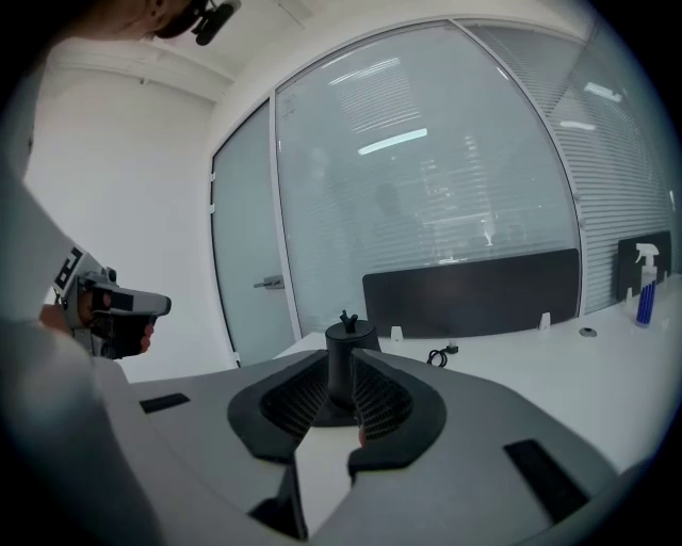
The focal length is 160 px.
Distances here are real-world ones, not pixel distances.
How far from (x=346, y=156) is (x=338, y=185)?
13.2cm

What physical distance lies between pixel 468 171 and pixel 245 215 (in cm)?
121.5

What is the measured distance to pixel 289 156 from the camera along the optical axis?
2.418 ft

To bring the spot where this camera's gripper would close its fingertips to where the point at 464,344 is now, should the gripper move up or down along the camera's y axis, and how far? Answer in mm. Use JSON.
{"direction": "down", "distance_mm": 186}

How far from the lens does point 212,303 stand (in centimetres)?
135.9

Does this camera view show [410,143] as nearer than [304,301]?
Yes

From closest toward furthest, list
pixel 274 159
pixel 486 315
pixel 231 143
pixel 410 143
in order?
1. pixel 486 315
2. pixel 410 143
3. pixel 274 159
4. pixel 231 143

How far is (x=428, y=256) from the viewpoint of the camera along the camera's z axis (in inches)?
19.94

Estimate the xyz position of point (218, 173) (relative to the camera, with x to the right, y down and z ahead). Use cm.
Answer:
(-112.9, -91.4, 116.5)

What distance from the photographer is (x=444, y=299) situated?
466 mm

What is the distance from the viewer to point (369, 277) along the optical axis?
58.0 cm

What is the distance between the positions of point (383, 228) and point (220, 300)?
4.969 ft

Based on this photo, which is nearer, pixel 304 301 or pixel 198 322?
pixel 304 301

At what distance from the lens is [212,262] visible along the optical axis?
4.160 ft

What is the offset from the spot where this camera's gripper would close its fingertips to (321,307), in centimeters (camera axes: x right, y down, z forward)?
(-7.8, 11.9, 63.1)

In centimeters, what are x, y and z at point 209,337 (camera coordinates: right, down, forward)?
(-138.8, 71.3, 137.3)

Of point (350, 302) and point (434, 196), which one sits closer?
point (434, 196)

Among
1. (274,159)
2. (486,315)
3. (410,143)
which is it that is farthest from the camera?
(274,159)

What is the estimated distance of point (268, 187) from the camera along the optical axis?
33.39 inches

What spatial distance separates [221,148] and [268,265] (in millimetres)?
1421

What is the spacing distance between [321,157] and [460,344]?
0.93 m

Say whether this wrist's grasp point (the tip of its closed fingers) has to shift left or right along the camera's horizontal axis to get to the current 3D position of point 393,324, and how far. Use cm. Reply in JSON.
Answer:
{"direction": "right", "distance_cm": 20.4}

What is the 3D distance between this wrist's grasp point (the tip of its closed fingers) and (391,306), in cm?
49.1

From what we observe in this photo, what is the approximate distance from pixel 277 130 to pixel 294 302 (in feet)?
3.37

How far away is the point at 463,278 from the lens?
0.43 meters

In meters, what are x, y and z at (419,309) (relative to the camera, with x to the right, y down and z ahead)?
(0.272, 0.133, 0.508)

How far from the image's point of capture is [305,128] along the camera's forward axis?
67.4 cm
